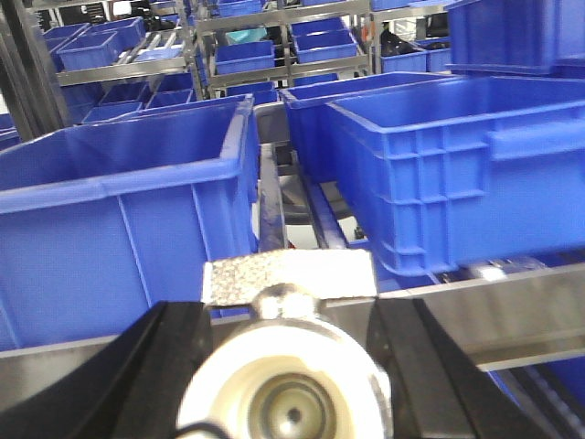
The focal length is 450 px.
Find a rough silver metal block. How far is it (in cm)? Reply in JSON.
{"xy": [288, 275], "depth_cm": 10.5}
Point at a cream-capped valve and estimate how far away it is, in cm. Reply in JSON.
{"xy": [288, 406], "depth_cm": 9.1}
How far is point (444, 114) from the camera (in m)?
0.905
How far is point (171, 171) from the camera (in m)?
0.374
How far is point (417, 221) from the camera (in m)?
0.461
